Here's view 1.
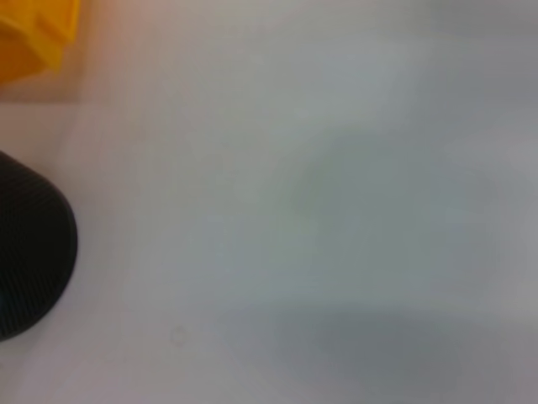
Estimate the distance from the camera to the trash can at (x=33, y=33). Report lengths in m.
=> 0.194
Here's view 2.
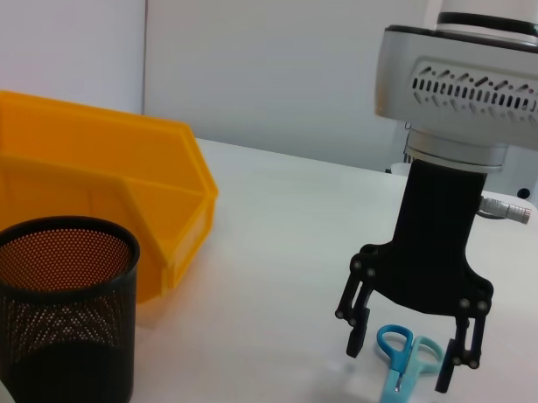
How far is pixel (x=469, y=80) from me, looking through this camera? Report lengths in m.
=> 0.254
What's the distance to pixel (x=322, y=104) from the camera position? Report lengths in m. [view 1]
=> 0.234
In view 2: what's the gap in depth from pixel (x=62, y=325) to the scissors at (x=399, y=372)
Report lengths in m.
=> 0.112
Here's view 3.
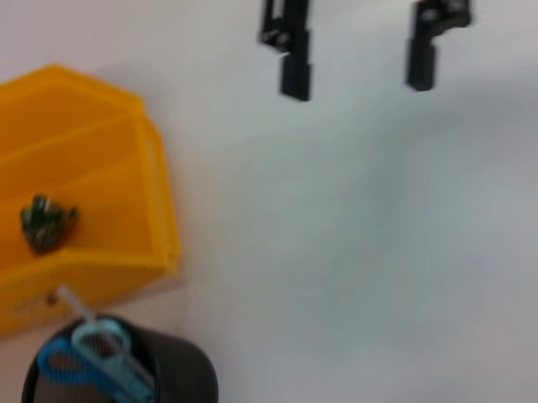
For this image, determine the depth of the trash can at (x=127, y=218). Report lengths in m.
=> 0.430
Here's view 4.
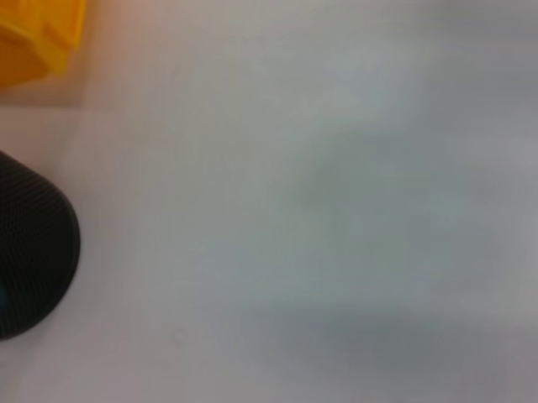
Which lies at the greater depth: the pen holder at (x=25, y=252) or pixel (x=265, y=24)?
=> pixel (x=265, y=24)
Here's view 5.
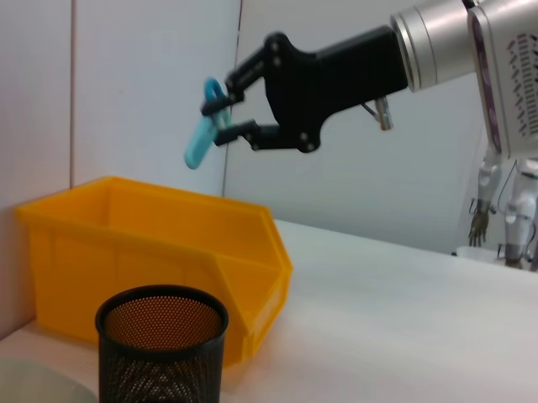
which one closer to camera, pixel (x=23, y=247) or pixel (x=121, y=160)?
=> pixel (x=23, y=247)
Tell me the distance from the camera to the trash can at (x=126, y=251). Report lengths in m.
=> 0.416
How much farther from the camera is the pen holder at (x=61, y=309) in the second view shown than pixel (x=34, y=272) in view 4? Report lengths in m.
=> 0.068
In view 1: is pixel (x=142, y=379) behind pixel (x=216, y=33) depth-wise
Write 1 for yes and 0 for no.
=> 0
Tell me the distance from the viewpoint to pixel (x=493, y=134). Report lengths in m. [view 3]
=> 0.386
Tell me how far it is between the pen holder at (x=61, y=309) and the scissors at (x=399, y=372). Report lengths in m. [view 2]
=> 0.240
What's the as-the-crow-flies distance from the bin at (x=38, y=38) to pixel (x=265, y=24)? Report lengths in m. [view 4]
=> 0.107
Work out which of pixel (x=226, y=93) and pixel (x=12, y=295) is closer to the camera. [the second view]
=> pixel (x=12, y=295)
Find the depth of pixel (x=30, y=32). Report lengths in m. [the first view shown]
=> 0.191
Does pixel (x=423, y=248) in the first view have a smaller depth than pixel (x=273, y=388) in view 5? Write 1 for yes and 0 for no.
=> 1
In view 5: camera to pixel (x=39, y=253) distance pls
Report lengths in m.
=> 0.447
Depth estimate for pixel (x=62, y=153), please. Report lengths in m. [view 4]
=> 0.246
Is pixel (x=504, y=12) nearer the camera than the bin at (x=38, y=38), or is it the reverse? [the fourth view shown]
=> bin at (x=38, y=38)
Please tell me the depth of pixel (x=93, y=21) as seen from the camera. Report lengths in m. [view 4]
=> 0.265
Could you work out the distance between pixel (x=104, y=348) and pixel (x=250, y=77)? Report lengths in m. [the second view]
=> 0.592
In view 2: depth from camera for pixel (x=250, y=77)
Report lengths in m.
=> 0.819
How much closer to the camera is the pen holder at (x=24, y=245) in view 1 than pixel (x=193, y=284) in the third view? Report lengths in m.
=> 0.213
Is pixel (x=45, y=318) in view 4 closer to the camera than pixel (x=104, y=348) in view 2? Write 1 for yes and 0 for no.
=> 1
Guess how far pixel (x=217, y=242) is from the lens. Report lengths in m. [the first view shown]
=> 0.223
